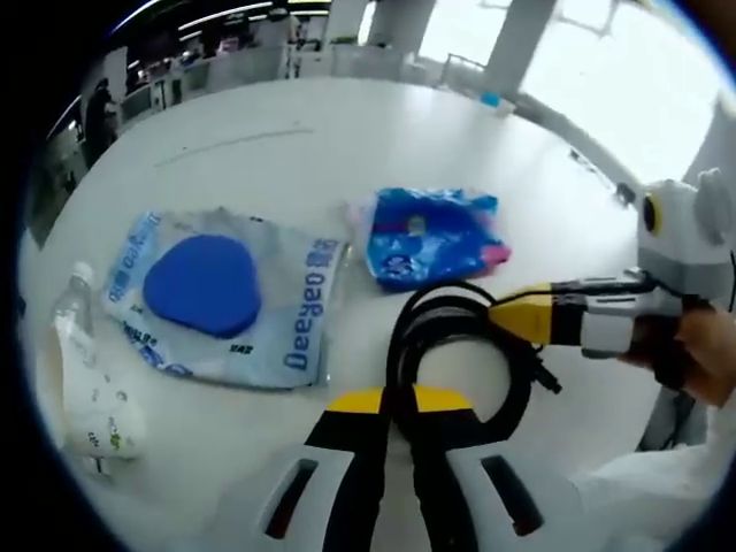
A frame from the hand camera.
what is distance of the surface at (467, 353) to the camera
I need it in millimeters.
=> Estimated at 155 millimeters.
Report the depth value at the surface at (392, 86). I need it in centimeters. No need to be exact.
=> 63 centimeters.
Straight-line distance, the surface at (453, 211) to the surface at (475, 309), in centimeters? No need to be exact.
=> I get 9 centimeters.
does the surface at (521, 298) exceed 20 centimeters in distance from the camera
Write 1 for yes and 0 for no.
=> 0
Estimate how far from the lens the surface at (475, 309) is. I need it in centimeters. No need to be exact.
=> I'd estimate 16 centimeters.
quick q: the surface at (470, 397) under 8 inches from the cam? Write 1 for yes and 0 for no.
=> 1
